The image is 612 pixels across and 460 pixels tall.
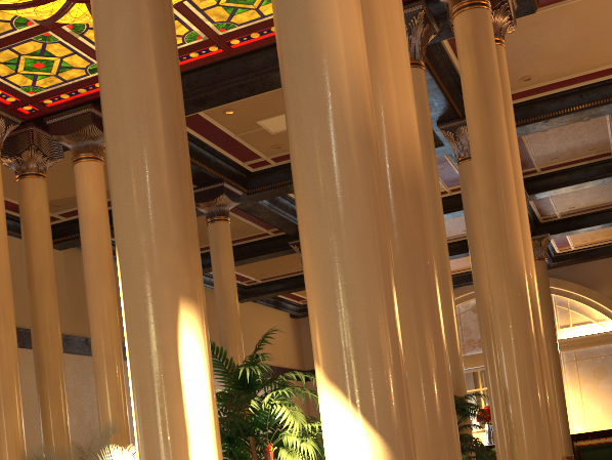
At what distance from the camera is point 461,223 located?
19.5 meters

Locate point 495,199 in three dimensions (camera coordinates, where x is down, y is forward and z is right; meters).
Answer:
(-0.26, 8.07, 1.69)

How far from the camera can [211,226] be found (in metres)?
14.0

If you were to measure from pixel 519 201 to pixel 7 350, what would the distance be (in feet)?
18.6

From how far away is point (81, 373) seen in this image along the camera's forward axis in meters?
16.1

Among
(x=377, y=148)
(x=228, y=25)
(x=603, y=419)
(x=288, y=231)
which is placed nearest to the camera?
(x=377, y=148)

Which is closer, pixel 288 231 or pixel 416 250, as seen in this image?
pixel 416 250

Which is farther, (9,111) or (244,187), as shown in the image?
(244,187)

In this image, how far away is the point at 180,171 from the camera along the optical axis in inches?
151

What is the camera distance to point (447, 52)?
11.4 m

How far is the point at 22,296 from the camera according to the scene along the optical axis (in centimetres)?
1505

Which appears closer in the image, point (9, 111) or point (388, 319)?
point (388, 319)

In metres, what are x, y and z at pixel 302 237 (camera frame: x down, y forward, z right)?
(0.03, 3.50, -0.01)

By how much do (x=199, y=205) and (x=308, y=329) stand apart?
43.8 feet

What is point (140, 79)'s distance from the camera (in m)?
3.86

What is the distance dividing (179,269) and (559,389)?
675 inches

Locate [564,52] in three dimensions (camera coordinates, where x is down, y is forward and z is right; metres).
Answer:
(-2.20, 11.87, 3.26)

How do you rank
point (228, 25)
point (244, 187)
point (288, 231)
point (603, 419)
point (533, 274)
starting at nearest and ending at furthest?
1. point (533, 274)
2. point (228, 25)
3. point (244, 187)
4. point (288, 231)
5. point (603, 419)

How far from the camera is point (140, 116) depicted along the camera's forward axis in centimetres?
382

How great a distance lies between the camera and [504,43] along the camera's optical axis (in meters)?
9.40

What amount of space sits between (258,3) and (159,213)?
6379 mm

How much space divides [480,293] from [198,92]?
4.61m

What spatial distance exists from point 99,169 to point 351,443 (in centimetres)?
827
